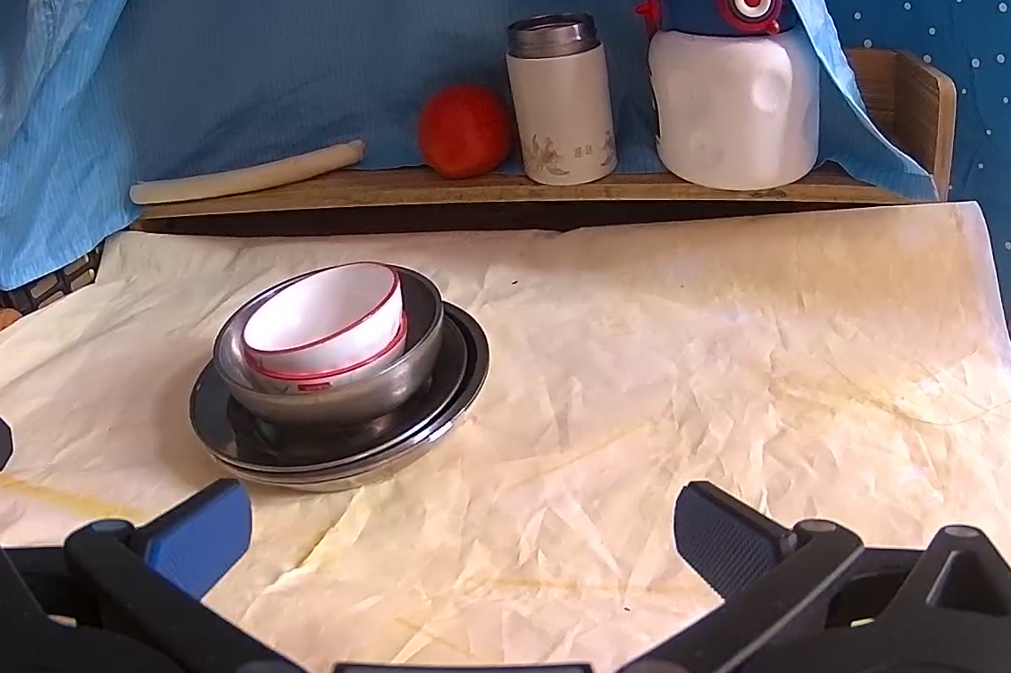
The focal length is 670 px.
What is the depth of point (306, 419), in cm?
31.1
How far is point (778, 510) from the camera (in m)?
0.258
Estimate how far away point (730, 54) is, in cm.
33.5
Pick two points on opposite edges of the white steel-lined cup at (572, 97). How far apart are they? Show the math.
Real size ≈ 6.3 cm
Endpoints: (514, 107), (609, 92)
Size in pixels = sqrt((609 - 514)^2 + (107 - 92)^2) = 96 px
